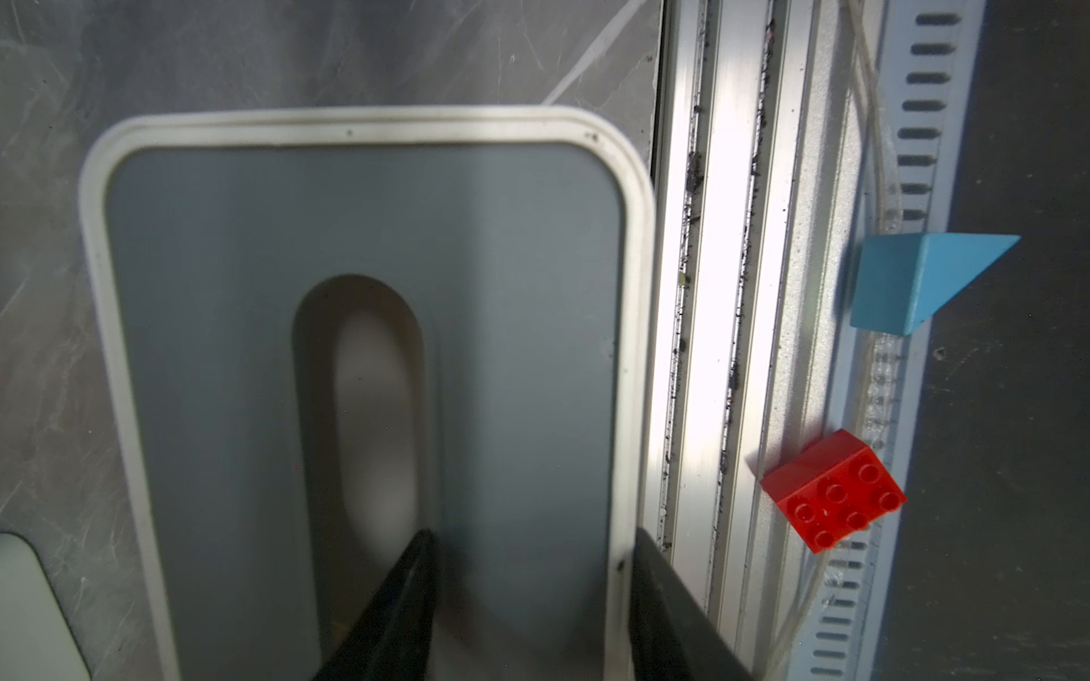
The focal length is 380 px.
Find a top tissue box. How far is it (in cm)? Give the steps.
Position in the image: (366, 235)
Edge pixels: (110, 393), (643, 393)
Apparent span = 643 - 110 = 533 px
Physical span ≈ 11.4 cm
Depth = focal length · physical span / apparent span = 380 · 11.4 / 533 = 8.1 cm
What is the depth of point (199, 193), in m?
0.077
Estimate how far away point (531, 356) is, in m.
0.076
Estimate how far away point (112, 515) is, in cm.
23.9
